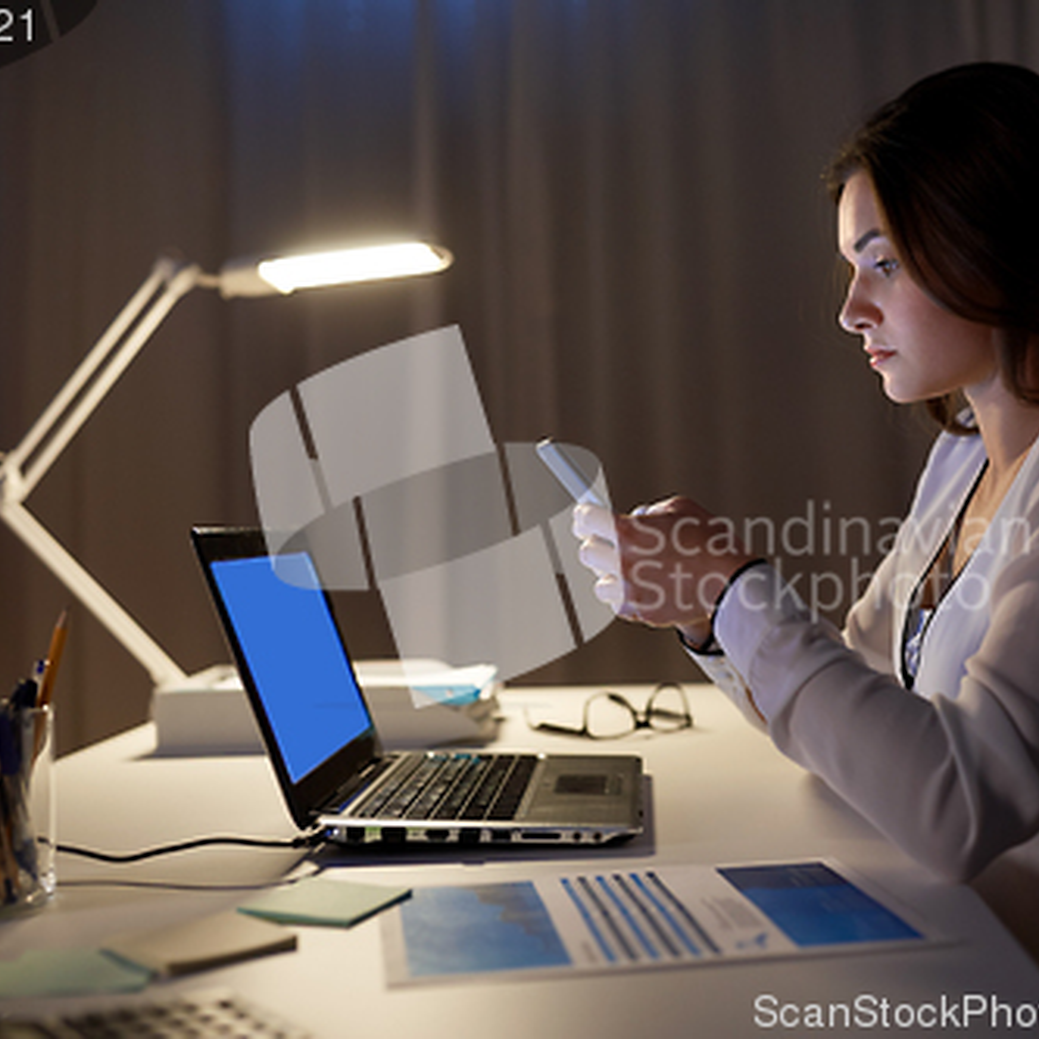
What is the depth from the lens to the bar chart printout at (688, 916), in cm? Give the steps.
Edge pixels: (382, 936), (885, 902)
Real span across the view ≈ 26.9 cm
Span in the image = √((885 - 382)² + (936 - 902)²) = 504 px
Focal length ≈ 1140 px
Distance = focal length × real span / span in the image = 1140 × 26.9 / 504 = 60.8 cm
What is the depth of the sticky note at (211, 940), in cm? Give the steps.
Edge pixels: (103, 947), (296, 935)
Real span across the view ≈ 9.7 cm
Span in the image = √((296 - 103)² + (947 - 935)²) = 193 px
Distance = focal length × real span / span in the image = 1140 × 9.7 / 193 = 57.3 cm
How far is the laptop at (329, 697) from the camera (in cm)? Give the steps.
Edge pixels: (192, 544), (644, 823)
Real span across the view ≈ 41.3 cm
Span in the image = √((644 - 192)² + (823 - 544)²) = 531 px
Distance = focal length × real span / span in the image = 1140 × 41.3 / 531 = 88.7 cm
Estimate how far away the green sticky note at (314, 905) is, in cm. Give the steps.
Edge pixels: (237, 910), (411, 891)
Real span across the view ≈ 9.8 cm
Span in the image = √((411 - 237)² + (910 - 891)²) = 175 px
Distance = focal length × real span / span in the image = 1140 × 9.8 / 175 = 63.8 cm
